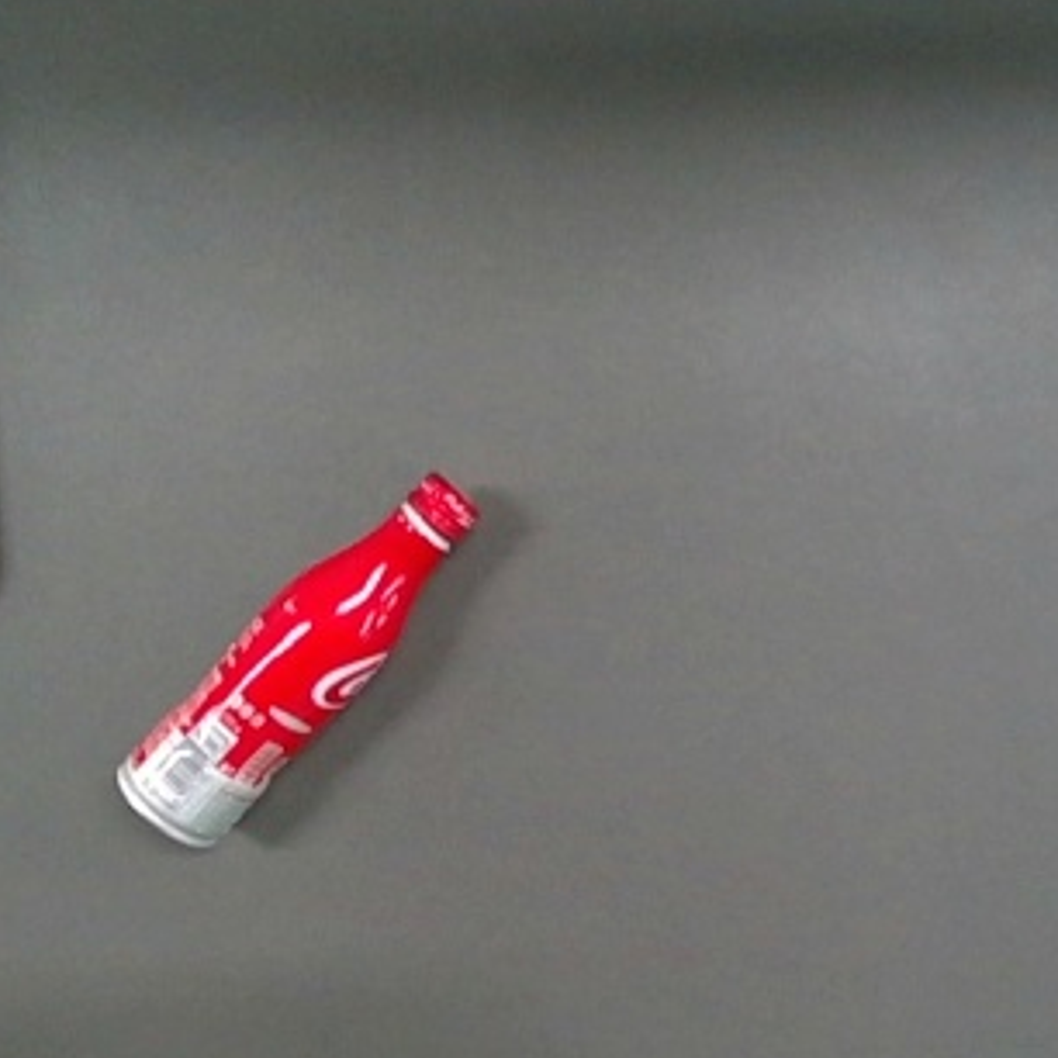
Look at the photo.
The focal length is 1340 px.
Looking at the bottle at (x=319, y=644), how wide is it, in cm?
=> About 4.8 cm, judging by the image.
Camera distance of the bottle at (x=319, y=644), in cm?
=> That's 52.9 cm.
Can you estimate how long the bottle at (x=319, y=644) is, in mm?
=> It measures roughly 182 mm.
